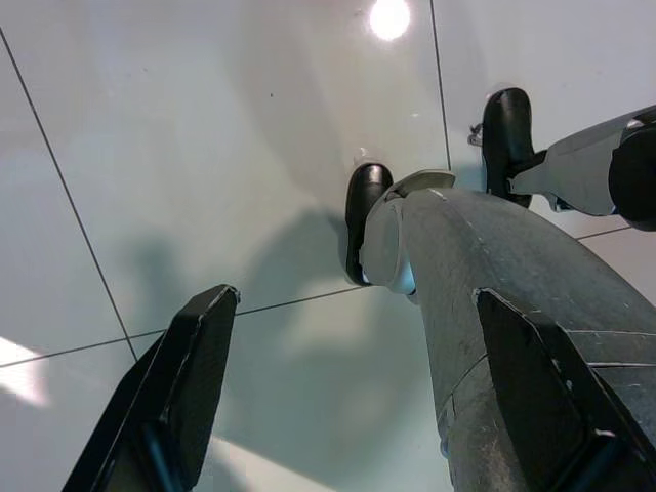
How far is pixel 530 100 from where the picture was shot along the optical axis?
24.19 inches

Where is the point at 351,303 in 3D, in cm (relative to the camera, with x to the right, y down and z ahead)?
(2.9, 9.2, 66.5)

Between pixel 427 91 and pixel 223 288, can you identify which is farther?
pixel 427 91

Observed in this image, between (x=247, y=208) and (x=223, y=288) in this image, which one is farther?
(x=247, y=208)

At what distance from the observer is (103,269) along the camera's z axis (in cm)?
60.4

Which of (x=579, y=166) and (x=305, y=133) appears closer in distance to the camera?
(x=579, y=166)

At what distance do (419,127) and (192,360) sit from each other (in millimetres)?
572

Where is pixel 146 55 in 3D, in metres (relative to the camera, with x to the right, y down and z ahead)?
(-0.241, -0.246, 0.535)

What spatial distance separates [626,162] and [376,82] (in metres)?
0.338

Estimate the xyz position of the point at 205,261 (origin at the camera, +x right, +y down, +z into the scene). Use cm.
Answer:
(-18.7, 2.3, 61.5)

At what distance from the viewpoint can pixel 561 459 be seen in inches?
2.86

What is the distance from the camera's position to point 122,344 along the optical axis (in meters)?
0.635

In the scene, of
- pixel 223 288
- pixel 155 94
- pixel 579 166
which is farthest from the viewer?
pixel 155 94

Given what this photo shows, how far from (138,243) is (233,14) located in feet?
1.104

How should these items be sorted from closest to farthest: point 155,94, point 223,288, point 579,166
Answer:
point 223,288
point 579,166
point 155,94

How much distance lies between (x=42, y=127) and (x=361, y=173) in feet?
1.420

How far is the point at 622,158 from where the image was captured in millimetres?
342

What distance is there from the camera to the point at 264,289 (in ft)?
2.089

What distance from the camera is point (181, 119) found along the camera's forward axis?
56.1 cm

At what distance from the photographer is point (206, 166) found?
58.2 cm

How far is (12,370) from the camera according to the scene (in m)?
0.627

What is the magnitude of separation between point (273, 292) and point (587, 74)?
562 mm

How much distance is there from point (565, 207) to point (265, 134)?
38.8 centimetres
